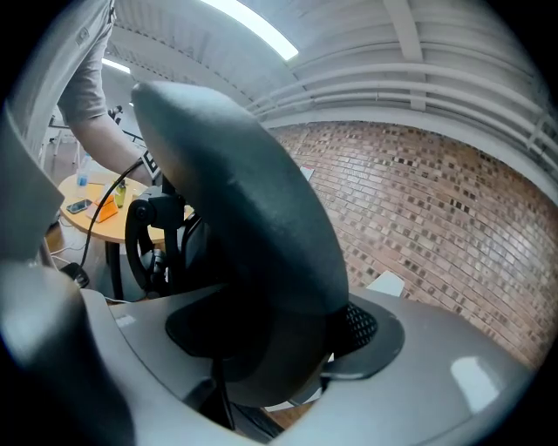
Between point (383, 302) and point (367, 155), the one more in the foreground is point (383, 302).
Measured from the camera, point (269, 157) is 7 centimeters away.
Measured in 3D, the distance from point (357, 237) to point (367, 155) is 76 centimeters.
